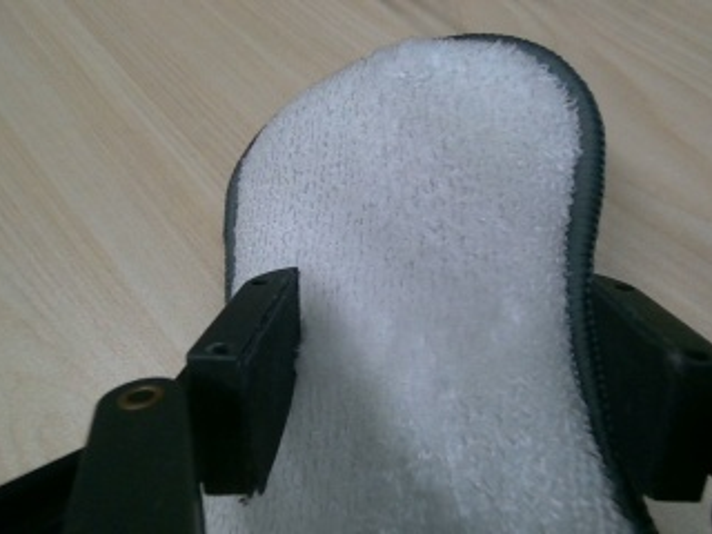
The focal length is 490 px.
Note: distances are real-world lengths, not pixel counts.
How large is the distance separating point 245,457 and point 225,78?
134 millimetres

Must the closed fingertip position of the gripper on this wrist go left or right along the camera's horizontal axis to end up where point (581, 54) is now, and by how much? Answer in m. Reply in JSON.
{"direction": "right", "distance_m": 0.056}

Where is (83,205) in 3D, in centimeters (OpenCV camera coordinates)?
(-8.3, -1.9, 15.3)

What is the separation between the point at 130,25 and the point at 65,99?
37 mm

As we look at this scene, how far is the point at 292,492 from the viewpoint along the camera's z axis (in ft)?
0.292

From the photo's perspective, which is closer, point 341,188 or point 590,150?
point 590,150

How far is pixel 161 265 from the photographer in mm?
141

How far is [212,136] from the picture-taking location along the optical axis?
0.156m

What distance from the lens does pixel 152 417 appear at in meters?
0.062

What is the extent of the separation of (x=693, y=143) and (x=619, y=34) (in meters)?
0.045

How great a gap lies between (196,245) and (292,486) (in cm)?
7.8

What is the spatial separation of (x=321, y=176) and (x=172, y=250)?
0.173 ft

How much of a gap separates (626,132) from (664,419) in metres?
0.101

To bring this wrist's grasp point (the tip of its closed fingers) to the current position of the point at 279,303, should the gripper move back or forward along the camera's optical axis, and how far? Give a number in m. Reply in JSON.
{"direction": "back", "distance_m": 0.026}

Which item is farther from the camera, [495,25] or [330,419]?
[495,25]

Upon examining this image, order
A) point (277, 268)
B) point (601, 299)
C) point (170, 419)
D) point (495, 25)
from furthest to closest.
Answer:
point (495, 25) → point (277, 268) → point (601, 299) → point (170, 419)

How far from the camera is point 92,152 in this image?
16.0 centimetres

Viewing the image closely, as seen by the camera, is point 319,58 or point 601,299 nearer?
point 601,299

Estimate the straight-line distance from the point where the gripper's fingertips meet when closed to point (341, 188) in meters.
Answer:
0.032

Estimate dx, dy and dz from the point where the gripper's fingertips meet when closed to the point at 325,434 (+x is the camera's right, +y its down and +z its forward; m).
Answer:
(-0.022, 0.025, -0.020)

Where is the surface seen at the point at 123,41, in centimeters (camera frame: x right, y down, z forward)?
(-8.3, -8.1, 17.9)

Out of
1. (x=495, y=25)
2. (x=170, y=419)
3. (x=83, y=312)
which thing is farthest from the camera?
(x=495, y=25)

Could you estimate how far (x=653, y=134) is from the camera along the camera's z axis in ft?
0.444

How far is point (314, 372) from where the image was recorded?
0.096 metres

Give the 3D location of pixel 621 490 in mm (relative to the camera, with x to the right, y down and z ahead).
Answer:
(41, 35, 72)

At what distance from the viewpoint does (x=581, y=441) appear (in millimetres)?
76

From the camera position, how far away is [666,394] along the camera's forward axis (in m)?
0.064
